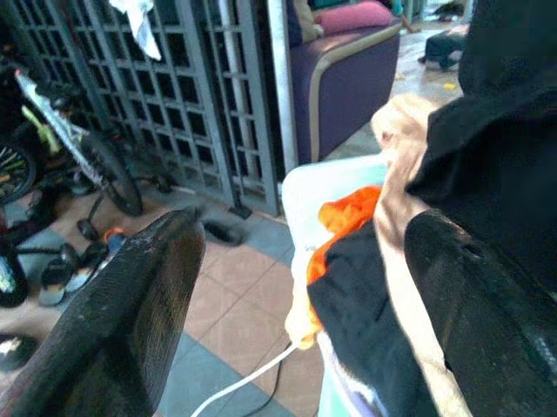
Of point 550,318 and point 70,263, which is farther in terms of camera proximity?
point 70,263

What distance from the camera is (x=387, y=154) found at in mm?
307

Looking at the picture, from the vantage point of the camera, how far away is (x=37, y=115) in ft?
4.706

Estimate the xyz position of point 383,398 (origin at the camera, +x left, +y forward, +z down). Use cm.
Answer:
(-6.8, 23.0, 12.6)

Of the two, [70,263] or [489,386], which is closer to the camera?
[489,386]

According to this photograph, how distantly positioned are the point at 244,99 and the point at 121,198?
1.995 feet

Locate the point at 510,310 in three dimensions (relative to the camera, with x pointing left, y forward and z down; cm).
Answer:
(-4.1, 6.1, 1.8)

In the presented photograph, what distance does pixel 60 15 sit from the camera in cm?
122.9

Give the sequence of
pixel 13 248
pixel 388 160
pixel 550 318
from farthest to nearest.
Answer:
1. pixel 13 248
2. pixel 388 160
3. pixel 550 318

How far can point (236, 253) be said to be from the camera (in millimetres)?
1117

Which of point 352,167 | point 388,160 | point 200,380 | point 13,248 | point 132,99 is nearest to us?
point 388,160

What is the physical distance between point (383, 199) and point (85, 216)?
1352 mm

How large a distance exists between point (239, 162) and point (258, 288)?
0.440 meters

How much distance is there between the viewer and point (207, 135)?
118.0cm

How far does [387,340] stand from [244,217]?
101.8cm

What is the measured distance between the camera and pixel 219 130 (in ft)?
3.650

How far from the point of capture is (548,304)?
6.1 centimetres

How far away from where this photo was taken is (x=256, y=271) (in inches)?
41.51

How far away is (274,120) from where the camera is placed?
1.132 meters

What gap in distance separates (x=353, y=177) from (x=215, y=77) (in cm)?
78.0

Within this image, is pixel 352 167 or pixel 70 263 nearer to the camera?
pixel 352 167

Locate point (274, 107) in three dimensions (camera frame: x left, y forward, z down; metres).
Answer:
(0.022, 1.105, -0.321)

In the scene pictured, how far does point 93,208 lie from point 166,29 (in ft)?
2.182
